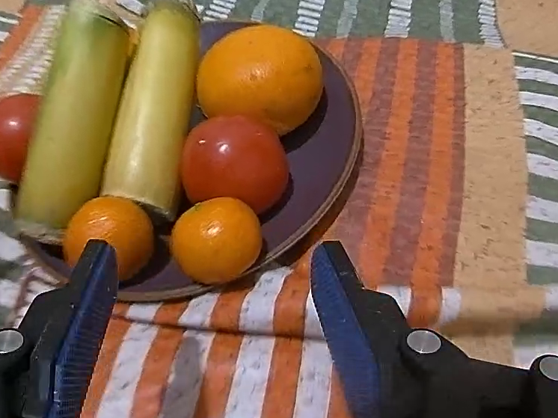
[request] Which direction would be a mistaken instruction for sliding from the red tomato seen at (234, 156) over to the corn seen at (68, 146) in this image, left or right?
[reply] right
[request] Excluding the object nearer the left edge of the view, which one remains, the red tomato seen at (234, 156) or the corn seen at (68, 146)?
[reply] the red tomato
